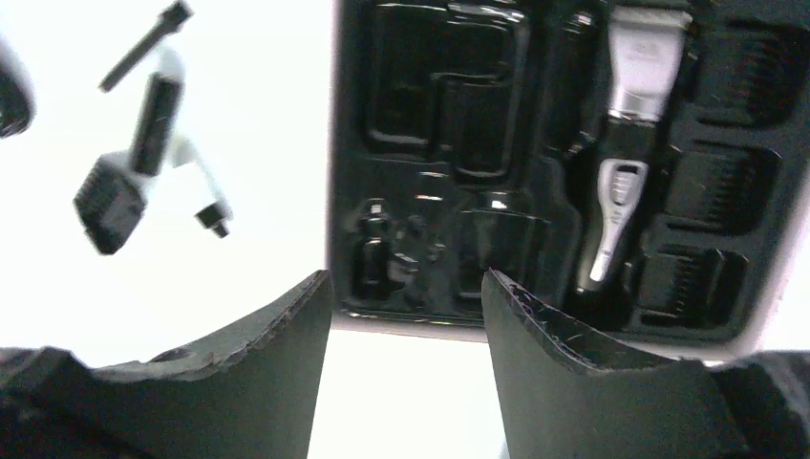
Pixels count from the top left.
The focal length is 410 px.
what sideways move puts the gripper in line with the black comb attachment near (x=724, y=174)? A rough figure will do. 0.18 metres right
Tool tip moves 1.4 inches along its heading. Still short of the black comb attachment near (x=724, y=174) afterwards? Yes
